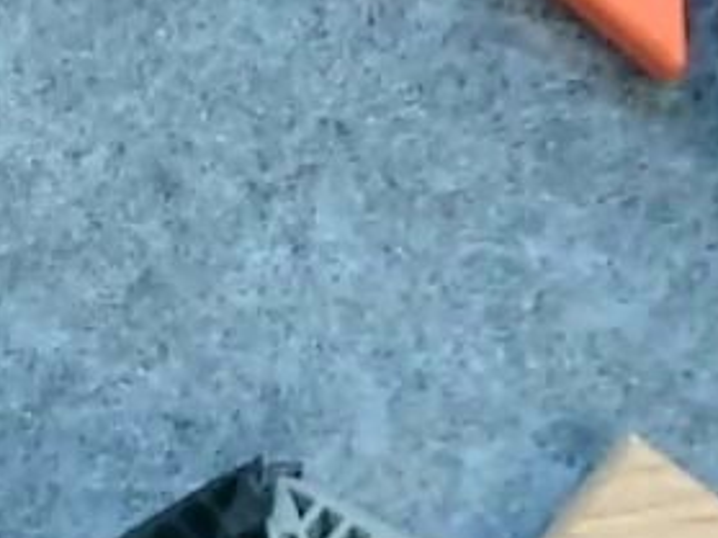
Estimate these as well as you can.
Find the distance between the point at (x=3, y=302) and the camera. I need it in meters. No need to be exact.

0.13

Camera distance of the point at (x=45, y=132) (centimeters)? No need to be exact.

13

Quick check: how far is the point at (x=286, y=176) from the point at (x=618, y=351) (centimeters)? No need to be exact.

4

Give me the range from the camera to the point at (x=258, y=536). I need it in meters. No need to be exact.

0.11

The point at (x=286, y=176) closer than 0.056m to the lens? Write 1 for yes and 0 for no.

0

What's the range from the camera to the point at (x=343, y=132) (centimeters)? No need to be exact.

13

